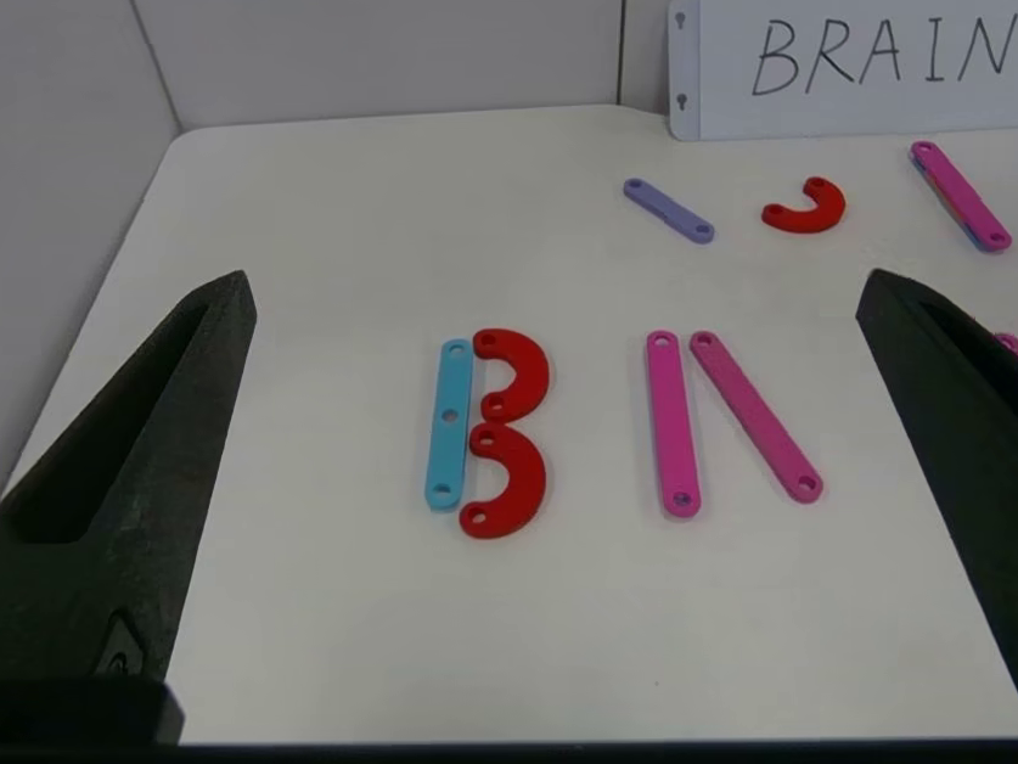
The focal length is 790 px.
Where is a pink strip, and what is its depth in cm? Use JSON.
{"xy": [765, 431], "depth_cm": 43.9}
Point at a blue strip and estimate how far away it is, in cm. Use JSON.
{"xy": [456, 360], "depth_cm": 48.0}
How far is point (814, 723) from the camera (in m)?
0.343
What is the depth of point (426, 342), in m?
0.511
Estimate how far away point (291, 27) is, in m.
0.647
